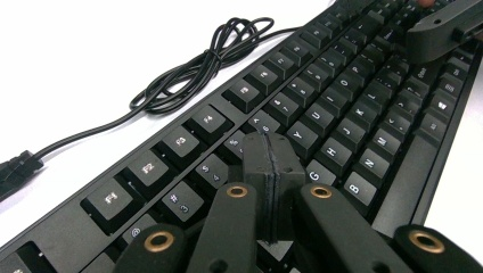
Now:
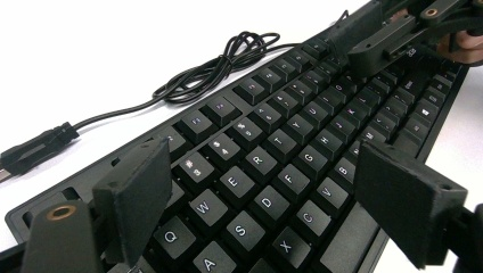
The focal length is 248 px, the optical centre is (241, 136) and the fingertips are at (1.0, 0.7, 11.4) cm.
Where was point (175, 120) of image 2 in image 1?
[155, 140]
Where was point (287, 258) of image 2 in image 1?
out of view
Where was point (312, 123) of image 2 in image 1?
[316, 131]
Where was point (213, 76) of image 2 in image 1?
[200, 76]
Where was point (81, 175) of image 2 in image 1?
[43, 224]
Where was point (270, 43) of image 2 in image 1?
[263, 31]
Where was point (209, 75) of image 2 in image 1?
[195, 75]
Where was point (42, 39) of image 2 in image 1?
out of view
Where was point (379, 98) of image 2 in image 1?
[390, 92]
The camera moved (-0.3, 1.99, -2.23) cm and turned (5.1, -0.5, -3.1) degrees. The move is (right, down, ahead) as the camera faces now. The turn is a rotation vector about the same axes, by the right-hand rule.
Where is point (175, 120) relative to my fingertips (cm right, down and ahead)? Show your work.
In image 1: (155, 140)
Lens distortion: small
With the camera's turn undone = (155, 140) rotated by (-5.1, 0.5, 3.1) degrees = (156, 157)
Shift in y = 157 - 120 = 37 px
Pixels from centre = 157 - 136 = 21 px
Depth = (focal length · move down - pixels from centre · move ahead) / shift = (248 · 1.99 - 21 · (-2.23)) / 37 = (493.52 - (-46.83)) / 37 = 540.35 / 37 = 14.6 cm
Right of the camera = (x - centre x) · depth / focal length = (175 - 241) · 14.6 / 248 = -3.9 cm
Down from the camera = (y - centre y) · depth / focal length = (120 - 136) · 14.6 / 248 = -0.9 cm
From the fingertips = (right, down, depth) - fingertips = (-3.9, -0.9, 14.6) - (1.0, 0.7, 11.4) = (-4.9, -1.6, 3.2) cm
Between the fingers? no
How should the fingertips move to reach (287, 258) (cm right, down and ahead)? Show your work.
In image 1: out of view, so can't triangulate
Depth ≈ 10.6 cm
Right of the camera = (x - centre x) · depth / focal length = (287 - 241) · 10.6 / 248 = 2.0 cm
Down from the camera = (y - centre y) · depth / focal length = (258 - 136) · 10.6 / 248 = 5.2 cm
From the fingertips = (right, down, depth) - fingertips = (2.0, 5.2, 10.6) - (1.0, 0.7, 11.4) = (1.0, 4.5, -0.8) cm
Between the fingers? no
